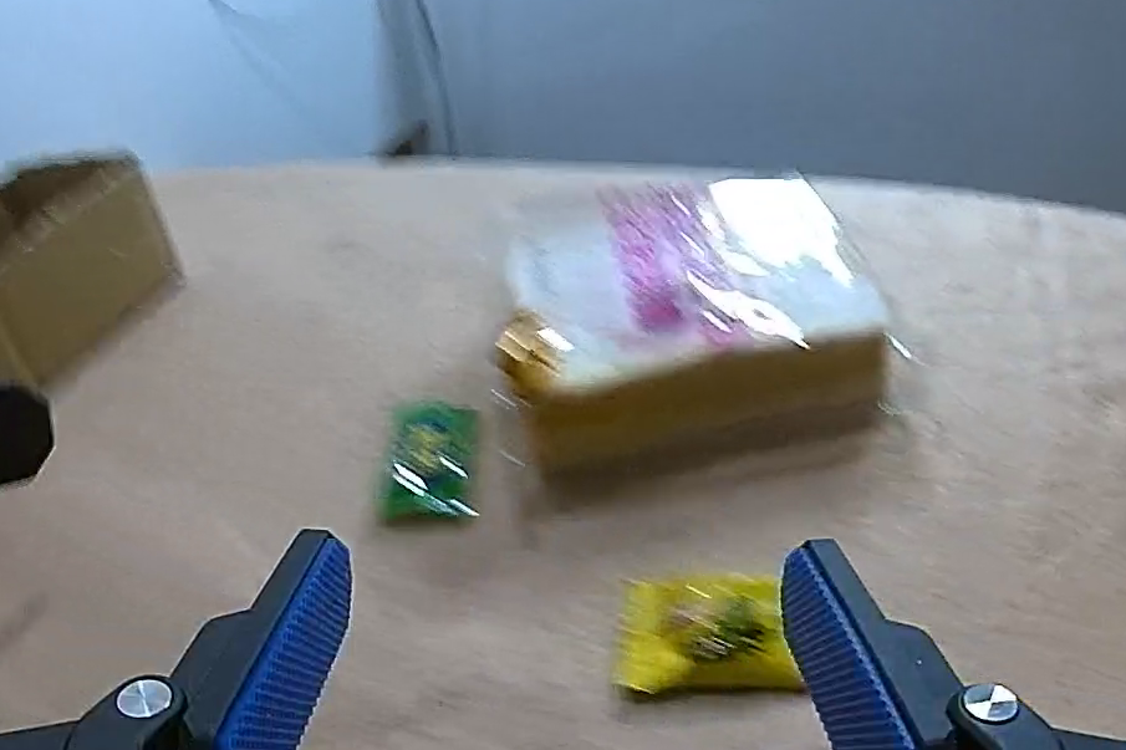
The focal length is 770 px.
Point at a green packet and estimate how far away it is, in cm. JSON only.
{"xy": [427, 475], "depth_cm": 21.1}
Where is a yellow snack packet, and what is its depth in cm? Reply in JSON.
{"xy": [703, 632], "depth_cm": 15.2}
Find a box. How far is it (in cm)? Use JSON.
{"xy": [60, 250], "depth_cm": 27.2}
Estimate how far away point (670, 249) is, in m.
0.220
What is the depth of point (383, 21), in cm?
78.1
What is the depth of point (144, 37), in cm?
49.8
